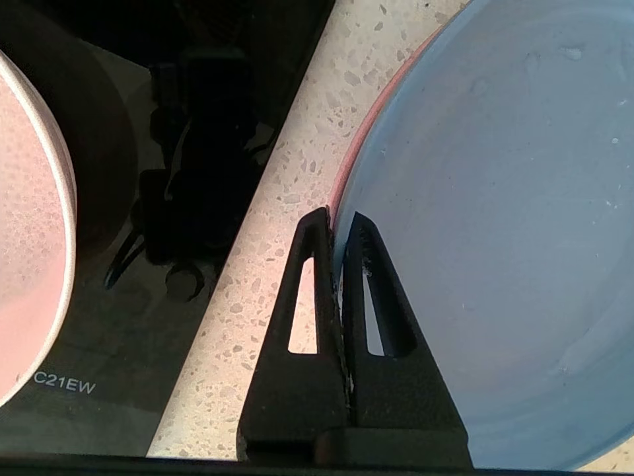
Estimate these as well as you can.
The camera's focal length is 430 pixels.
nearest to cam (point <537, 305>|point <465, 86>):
Point <465, 86>
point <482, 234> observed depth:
17 cm
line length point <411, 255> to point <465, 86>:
6 cm
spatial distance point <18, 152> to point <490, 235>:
16 cm
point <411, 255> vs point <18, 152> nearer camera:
Point <18, 152>
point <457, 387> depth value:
18 cm
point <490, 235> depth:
17 cm
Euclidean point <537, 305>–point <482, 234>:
5 cm
